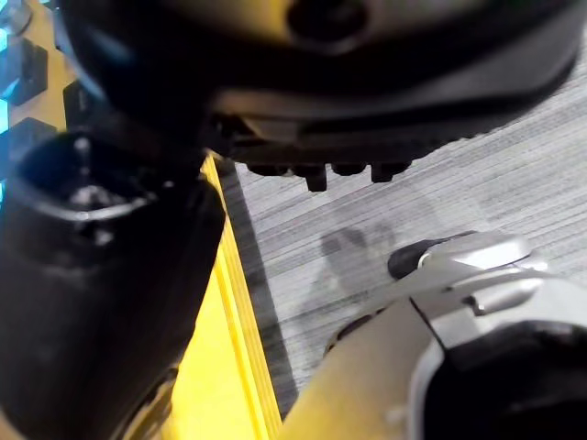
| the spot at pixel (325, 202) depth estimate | 0.699 meters |
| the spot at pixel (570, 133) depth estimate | 0.552 meters |
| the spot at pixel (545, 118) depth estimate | 0.567 meters |
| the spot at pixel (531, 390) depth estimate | 0.073 meters |
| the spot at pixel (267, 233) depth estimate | 0.735 meters |
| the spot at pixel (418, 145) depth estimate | 0.060 meters |
